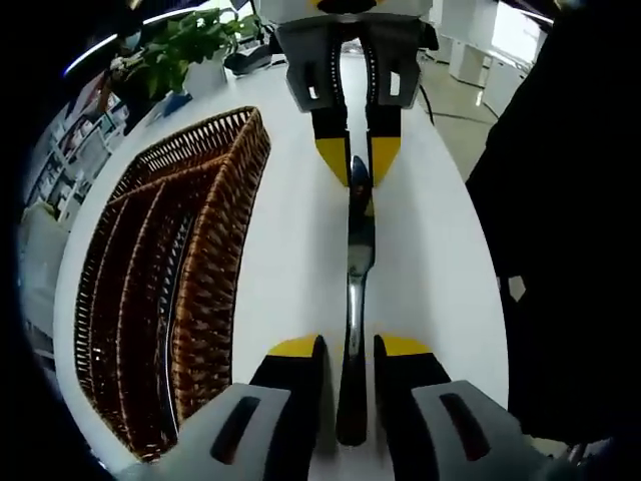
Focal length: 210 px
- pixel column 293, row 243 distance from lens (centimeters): 15.3
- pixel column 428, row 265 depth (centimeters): 13.9
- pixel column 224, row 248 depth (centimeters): 13.1
